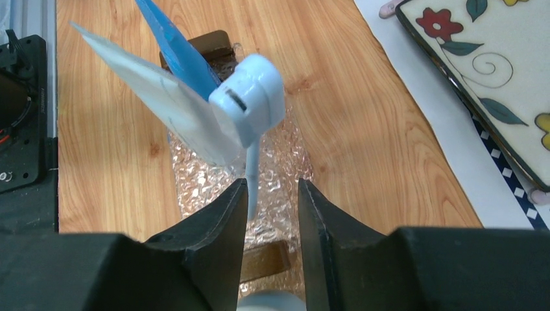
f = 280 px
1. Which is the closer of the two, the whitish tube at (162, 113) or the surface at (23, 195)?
whitish tube at (162, 113)
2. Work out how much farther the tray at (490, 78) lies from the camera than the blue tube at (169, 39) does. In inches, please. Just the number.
4.3
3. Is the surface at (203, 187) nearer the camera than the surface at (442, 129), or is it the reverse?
surface at (203, 187)
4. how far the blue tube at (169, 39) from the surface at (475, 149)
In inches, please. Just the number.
10.4
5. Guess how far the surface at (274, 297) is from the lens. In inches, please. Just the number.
6.2
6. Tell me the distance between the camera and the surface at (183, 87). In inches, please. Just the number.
4.1
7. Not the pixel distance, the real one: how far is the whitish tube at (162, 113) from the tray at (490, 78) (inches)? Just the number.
11.0
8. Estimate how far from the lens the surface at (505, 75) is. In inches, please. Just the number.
9.8
